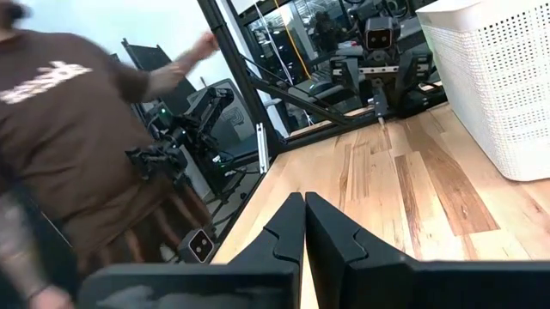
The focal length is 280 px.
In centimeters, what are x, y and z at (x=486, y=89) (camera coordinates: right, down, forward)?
(21.8, -6.9, 28.8)

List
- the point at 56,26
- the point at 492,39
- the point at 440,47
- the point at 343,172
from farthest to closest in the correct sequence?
the point at 56,26 > the point at 343,172 > the point at 440,47 > the point at 492,39

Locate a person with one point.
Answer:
[76,147]

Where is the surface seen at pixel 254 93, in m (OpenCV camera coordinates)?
(-0.067, -0.168, 0.761)

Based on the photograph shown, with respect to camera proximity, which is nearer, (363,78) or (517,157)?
(517,157)

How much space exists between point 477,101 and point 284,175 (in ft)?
1.350

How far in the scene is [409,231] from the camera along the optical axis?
0.332 meters

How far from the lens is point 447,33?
33.6 cm

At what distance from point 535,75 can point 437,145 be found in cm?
22.8

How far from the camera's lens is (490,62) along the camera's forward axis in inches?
10.71

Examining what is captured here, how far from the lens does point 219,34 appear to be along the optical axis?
2.298ft

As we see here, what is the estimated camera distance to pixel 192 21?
2.976 m

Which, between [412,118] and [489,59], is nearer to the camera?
[489,59]

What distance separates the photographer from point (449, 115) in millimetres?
569

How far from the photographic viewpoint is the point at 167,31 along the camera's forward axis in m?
2.910

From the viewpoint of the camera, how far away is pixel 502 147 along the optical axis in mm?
315

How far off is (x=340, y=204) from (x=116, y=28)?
3.158 m

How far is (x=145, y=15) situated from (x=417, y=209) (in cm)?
327.5
